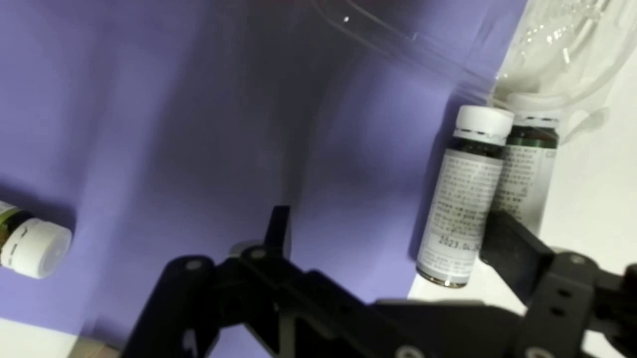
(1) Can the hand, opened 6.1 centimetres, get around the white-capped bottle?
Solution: yes
